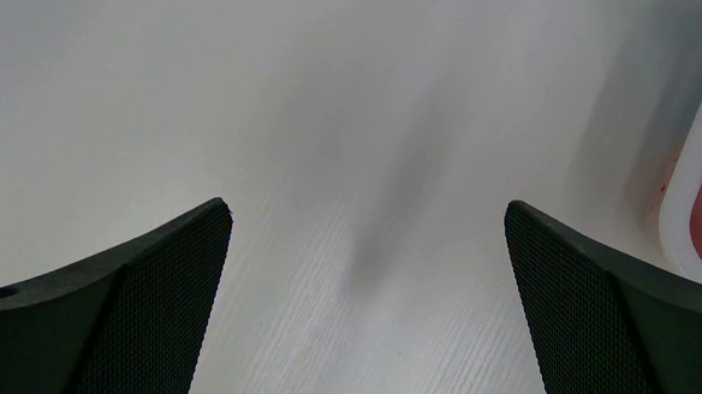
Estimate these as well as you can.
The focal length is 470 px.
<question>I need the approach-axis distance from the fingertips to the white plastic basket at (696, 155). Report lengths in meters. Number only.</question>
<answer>0.068</answer>
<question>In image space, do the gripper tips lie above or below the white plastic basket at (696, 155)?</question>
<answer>below</answer>
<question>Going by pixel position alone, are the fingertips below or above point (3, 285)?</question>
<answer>above</answer>
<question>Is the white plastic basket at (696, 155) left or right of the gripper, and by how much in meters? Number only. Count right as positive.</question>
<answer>+0.163</answer>
